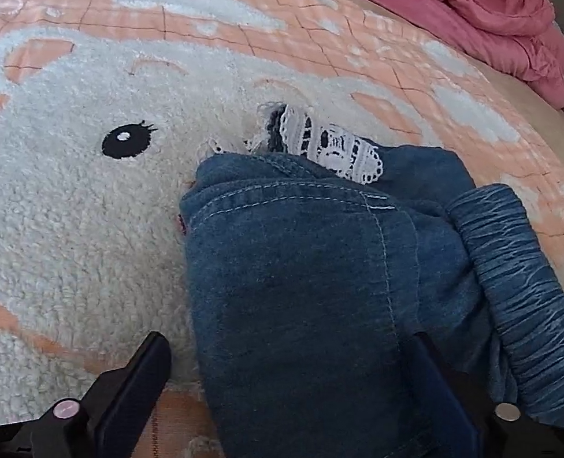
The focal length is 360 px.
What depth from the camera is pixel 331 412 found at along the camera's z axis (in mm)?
92

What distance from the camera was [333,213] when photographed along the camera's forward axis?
11.8 centimetres

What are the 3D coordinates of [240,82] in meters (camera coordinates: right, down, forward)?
(-0.029, -0.103, 0.235)

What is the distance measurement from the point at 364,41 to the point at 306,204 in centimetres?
33.5

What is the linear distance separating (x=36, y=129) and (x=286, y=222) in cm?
15.0

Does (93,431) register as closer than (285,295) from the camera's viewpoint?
Yes

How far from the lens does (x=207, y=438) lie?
0.100m

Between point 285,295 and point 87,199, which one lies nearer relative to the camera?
point 285,295

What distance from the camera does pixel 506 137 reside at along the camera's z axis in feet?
1.208

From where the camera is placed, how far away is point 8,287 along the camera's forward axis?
0.341ft

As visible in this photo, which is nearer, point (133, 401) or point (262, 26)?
point (133, 401)

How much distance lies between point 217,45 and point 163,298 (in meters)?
0.219

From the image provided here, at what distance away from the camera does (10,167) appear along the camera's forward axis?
134 millimetres

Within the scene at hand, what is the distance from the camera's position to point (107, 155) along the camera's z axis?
16.0 centimetres

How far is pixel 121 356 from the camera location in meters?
0.107

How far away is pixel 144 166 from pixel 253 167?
0.226ft

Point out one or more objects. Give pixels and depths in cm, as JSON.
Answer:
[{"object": "blanket", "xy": [65, 238], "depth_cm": 12.6}, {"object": "pants", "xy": [314, 318], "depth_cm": 10.3}]

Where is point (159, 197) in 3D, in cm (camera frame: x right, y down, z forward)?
(-5.5, -1.5, 15.5)
